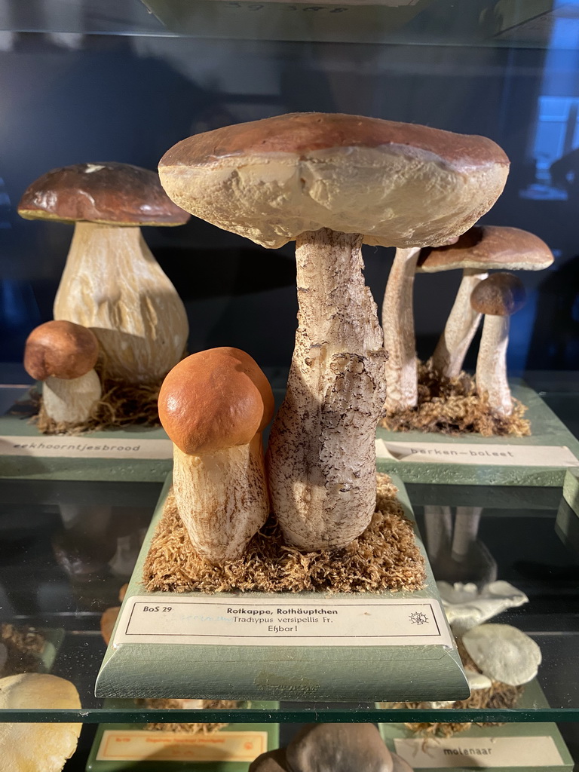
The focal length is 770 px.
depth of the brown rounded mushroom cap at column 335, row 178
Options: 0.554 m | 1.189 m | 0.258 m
0.258 m
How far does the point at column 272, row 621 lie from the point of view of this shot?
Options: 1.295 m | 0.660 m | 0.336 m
0.336 m
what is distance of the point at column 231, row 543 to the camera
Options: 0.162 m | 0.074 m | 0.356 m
0.356 m
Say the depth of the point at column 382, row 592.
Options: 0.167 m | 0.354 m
0.354 m
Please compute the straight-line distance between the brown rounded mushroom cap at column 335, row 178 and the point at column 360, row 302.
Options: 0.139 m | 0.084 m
0.084 m
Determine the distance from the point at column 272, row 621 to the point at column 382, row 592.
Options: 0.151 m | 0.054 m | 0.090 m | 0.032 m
0.054 m
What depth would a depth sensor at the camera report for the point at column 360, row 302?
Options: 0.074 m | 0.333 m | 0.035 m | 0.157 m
0.333 m
